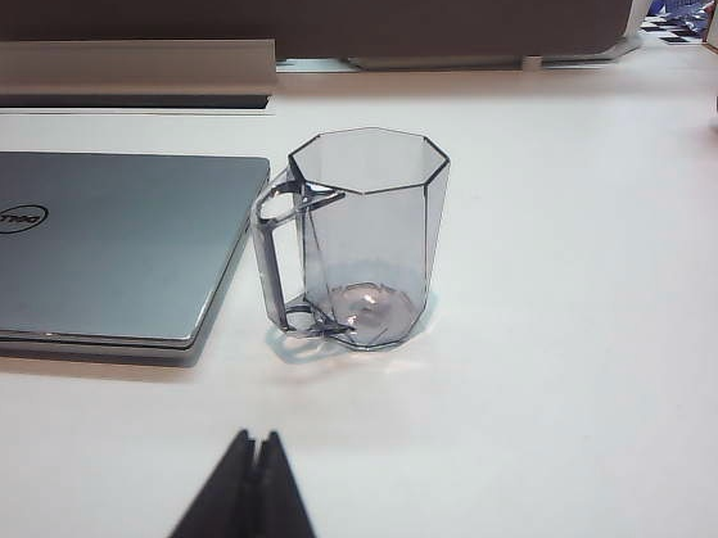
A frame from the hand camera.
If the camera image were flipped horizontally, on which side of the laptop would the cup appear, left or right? left
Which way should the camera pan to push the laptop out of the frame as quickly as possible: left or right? right
